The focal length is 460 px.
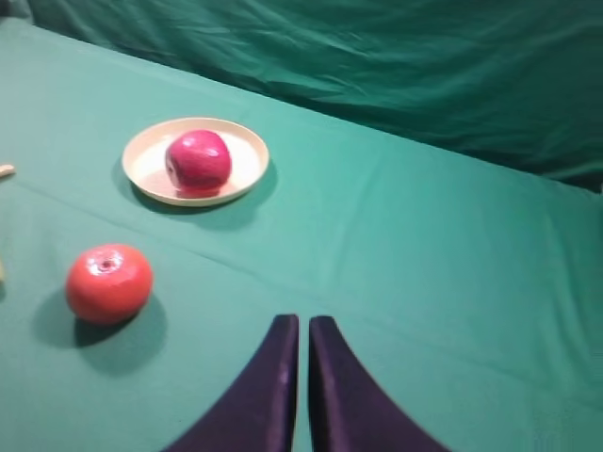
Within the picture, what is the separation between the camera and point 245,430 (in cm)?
7.0

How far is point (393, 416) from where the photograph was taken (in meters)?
0.075

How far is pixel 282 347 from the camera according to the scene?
97 mm

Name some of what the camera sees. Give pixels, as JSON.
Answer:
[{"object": "magenta-red apple", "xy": [199, 157]}, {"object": "pale yellow plate", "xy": [152, 165]}]

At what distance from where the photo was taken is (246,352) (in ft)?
1.217

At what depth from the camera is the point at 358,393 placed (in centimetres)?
8.2

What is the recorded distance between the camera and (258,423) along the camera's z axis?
72 millimetres

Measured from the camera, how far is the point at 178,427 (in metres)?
0.325

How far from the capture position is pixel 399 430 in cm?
7.1
